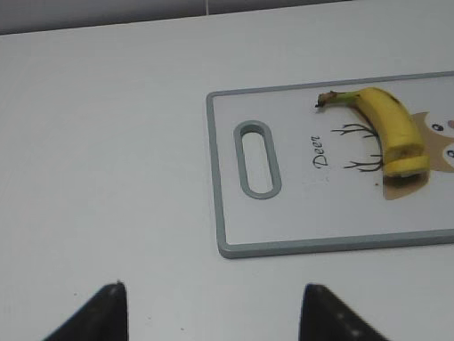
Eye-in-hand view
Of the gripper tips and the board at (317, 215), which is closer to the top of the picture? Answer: The board at (317, 215)
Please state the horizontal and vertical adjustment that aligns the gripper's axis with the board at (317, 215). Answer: Right: 10.1 centimetres; down: 8.3 centimetres
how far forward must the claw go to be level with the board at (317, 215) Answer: 27.8 centimetres
